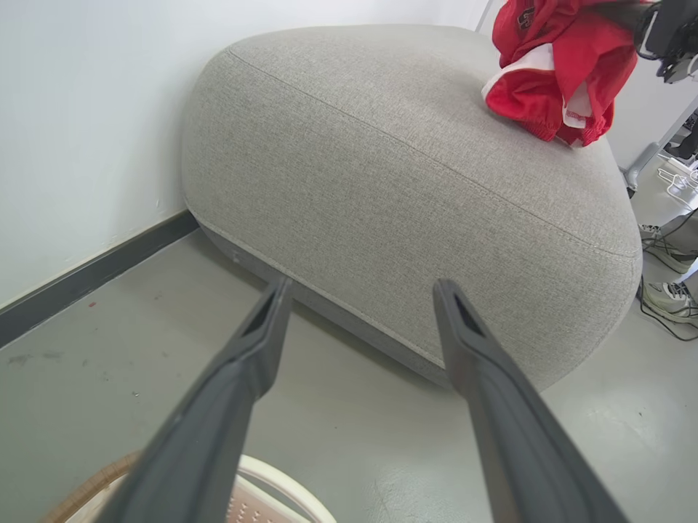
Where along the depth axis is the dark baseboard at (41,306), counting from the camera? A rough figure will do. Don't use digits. forty-two centimetres
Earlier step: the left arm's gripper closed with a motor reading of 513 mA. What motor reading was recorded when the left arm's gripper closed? The motor reading was 513 mA.
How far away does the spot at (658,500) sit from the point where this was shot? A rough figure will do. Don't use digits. fifty centimetres
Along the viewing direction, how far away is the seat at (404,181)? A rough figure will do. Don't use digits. thirty-five centimetres
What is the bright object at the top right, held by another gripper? It is a crumpled piece of red cloth with some white parts, probably a garment.
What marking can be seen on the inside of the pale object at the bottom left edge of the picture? Rows of small dots or holes
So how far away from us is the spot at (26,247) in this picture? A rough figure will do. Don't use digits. thirty-seven centimetres
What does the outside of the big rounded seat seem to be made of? Woven fabric
